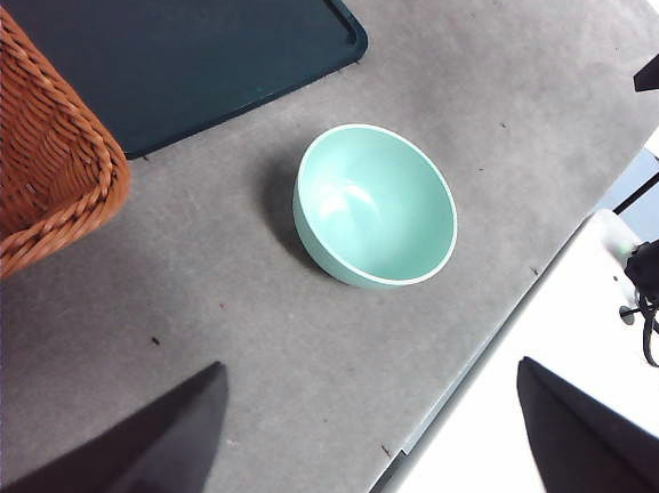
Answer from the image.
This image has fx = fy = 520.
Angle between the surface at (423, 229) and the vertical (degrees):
26
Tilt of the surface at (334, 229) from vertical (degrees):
87
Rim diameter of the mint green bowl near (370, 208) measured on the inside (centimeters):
11
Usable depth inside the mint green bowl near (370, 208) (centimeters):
5
